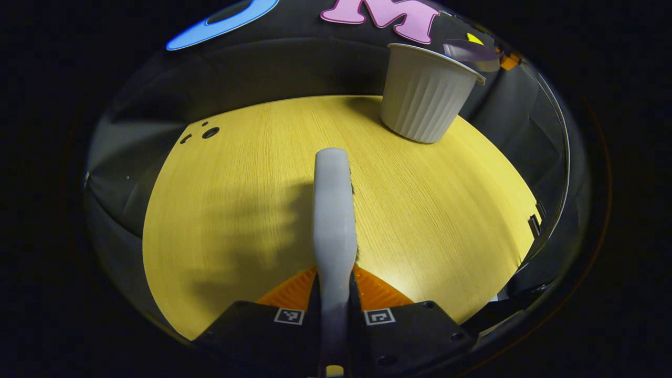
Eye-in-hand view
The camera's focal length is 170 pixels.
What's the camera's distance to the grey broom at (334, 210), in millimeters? Approx. 123 mm
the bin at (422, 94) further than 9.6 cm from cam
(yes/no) Yes
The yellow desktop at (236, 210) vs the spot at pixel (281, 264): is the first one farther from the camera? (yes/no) Yes
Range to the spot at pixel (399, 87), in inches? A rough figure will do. Approx. 9 in
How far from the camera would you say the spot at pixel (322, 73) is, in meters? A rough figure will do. Approx. 0.33 m
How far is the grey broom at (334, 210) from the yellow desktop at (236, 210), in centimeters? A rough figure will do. Approx. 15 cm
